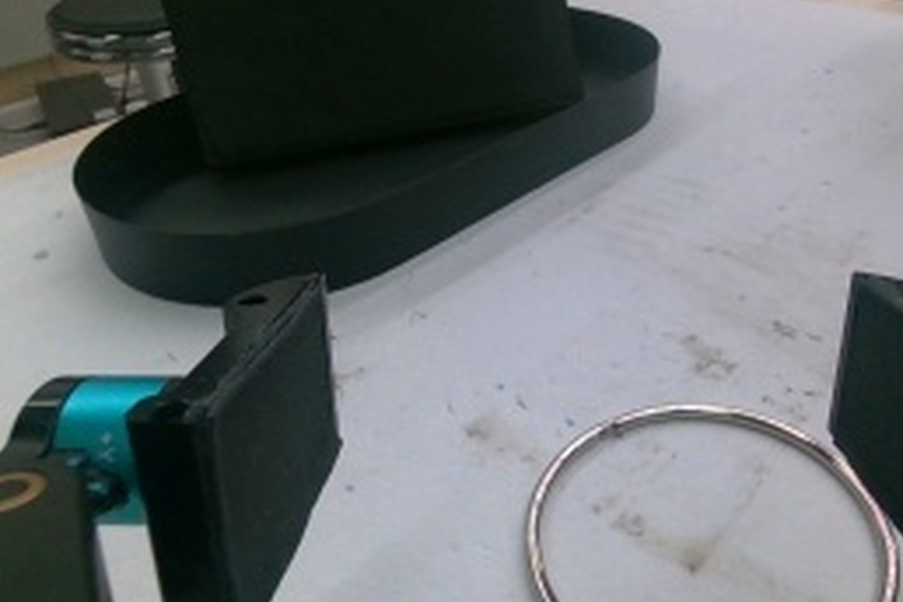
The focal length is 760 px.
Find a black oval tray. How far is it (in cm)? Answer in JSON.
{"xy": [355, 225], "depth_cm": 26.6}
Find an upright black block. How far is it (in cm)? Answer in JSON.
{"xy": [362, 36], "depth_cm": 35.3}
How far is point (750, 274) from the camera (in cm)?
27.7
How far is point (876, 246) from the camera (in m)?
0.29
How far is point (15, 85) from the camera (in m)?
2.14
